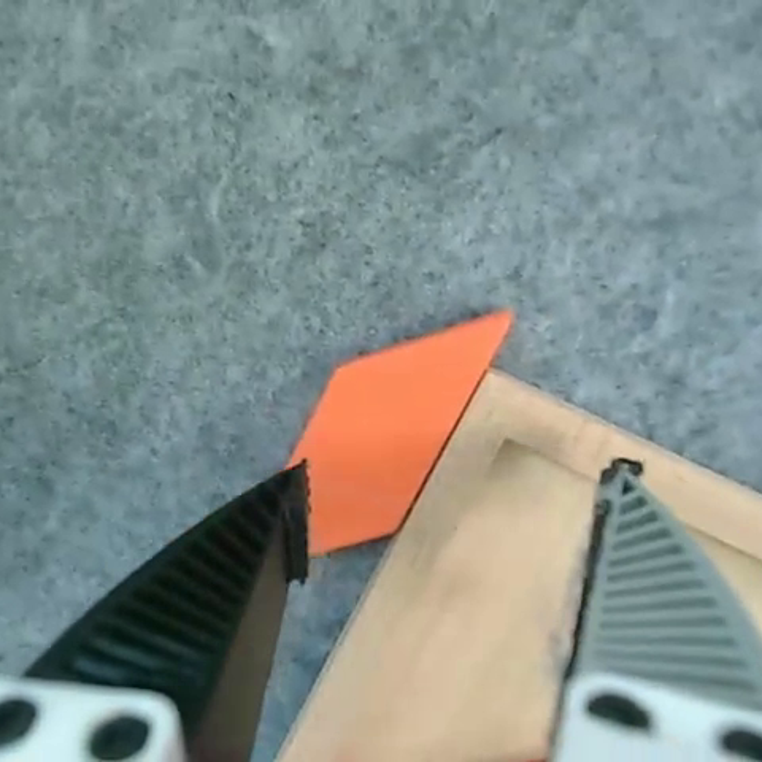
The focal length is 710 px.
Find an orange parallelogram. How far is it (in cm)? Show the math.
Position in the image: (388, 411)
Edge pixels: (327, 386), (441, 450)
Span in pixels = √((441 − 327)² + (450 − 386)²) = 131 px
Real span ≈ 2.6 cm
Distance = focal length × real span ÷ span in pixels = 710 × 2.6 ÷ 131 = 14.1 cm
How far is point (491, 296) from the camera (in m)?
0.14
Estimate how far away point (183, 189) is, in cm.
14.5
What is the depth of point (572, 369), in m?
0.14
